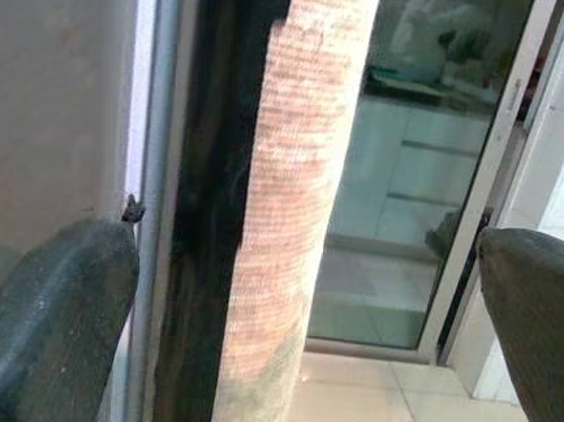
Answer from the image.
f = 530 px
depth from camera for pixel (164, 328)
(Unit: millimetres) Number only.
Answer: 102
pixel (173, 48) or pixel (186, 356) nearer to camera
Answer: pixel (173, 48)
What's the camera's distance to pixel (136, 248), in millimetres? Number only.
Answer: 87
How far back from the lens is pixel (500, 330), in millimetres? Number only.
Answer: 94
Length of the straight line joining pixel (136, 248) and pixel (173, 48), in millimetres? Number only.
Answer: 33
